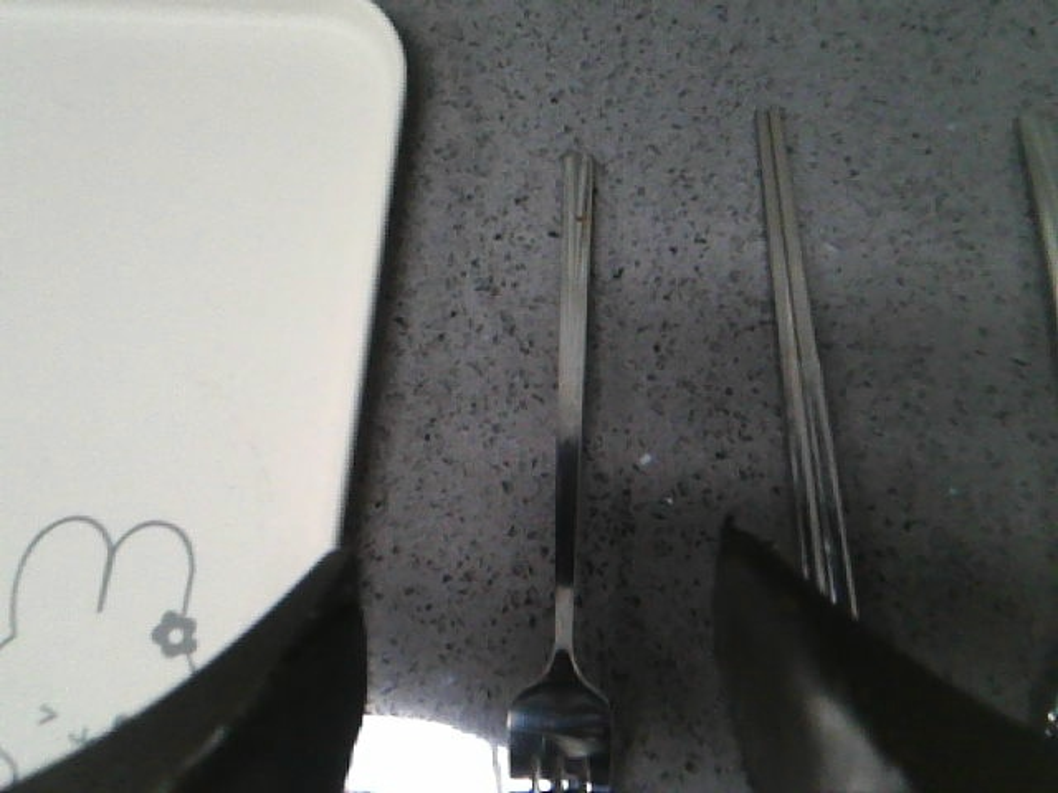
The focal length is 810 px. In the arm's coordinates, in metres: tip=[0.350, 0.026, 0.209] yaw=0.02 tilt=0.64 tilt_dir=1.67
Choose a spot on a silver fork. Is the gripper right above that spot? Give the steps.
Silver fork: pixel (559, 722)
Going straight down, the gripper lands at: (564, 604)
Gap right in the image: about -0.001 m
Gap up in the image: about -0.025 m
Image right, in the arm's axes = (cos(yaw), sin(yaw)) = (cos(0.02), sin(0.02)) = (1.000, 0.020)
Image up, in the arm's axes = (-sin(yaw), cos(yaw)) = (-0.020, 1.000)
Move = gap right * image right + gap up * image up = -0.001 * (1.000, 0.020) + (-0.025) * (-0.020, 1.000) = (-0.001, -0.025) m
Goal = tip + move = (0.350, 0.026) + (-0.001, -0.025) = (0.349, 0.001) m
Distance to move = sqrt((-0.001)^2 + (-0.025)^2) = 0.025 m
Lined up (within 0.02 m)? 0.025 >= 0.02, so no
